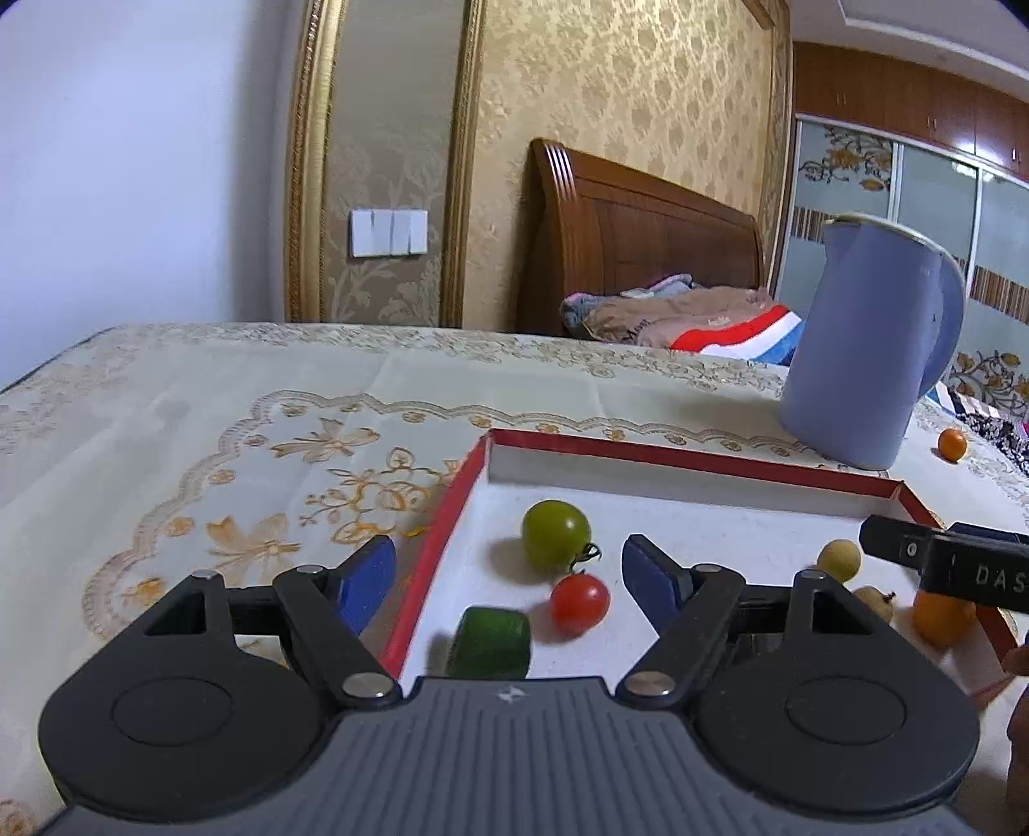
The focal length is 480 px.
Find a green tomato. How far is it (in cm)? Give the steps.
Position in the image: (555, 533)
Edges: (526, 556), (579, 509)
Apparent span = √((579 - 526)² + (556 - 509)²) = 71 px
Actual span ≈ 3.4 cm
Distance = focal length · actual span / apparent span = 480 · 3.4 / 71 = 23.0 cm
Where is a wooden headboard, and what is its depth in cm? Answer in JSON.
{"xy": [637, 251], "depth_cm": 139.2}
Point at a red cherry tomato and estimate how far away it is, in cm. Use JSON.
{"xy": [579, 604], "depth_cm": 19.1}
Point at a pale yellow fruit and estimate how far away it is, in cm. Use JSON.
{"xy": [838, 559], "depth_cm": 22.0}
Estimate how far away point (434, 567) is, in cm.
19.9
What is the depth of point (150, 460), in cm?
27.5
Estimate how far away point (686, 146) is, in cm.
159.9
